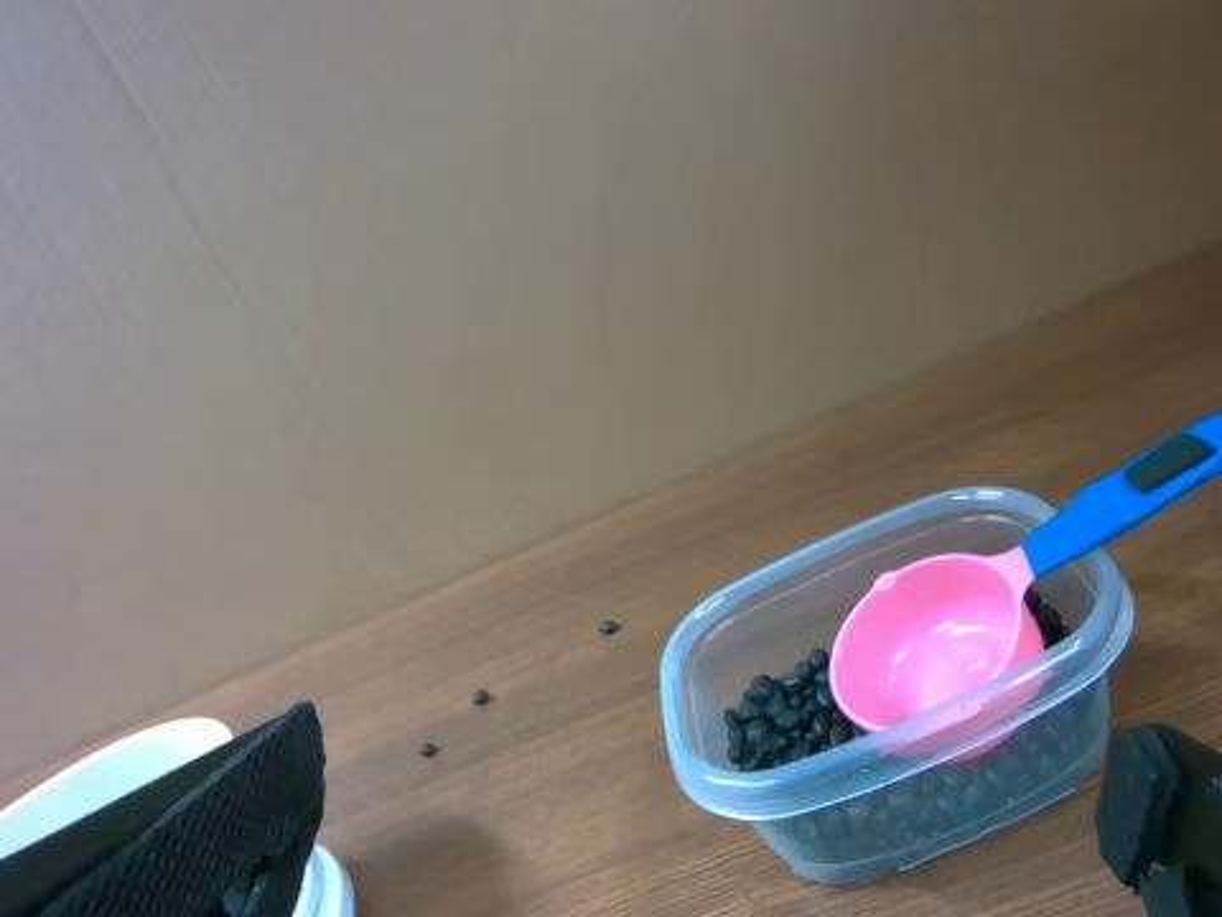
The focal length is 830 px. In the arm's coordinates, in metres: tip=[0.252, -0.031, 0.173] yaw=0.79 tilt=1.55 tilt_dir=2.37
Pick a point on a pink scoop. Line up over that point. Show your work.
Pink scoop: pixel (938, 648)
Spot straight below the gripper: below the picture
Error right in the picture: about 0.026 m
Error up in the picture: about 0.169 m
Picture right, in the arm's axes = (cos(yaw), sin(yaw)) = (cos(0.79), sin(0.79)) = (0.704, 0.710)
Picture up, in the arm's axes = (-sin(yaw), cos(yaw)) = (-0.710, 0.704)
Move = error right * picture right + error up * picture up = 0.026 * (0.704, 0.710) + 0.169 * (-0.710, 0.704) = (-0.102, 0.137) m
New position = tip + move = (0.252, -0.031) + (-0.102, 0.137) = (0.150, 0.106) m
Distance to move = sqrt((-0.102)^2 + 0.137^2) = 0.171 m
Lined up to begin with (within 0.02 m)? 0.171 >= 0.02, so no
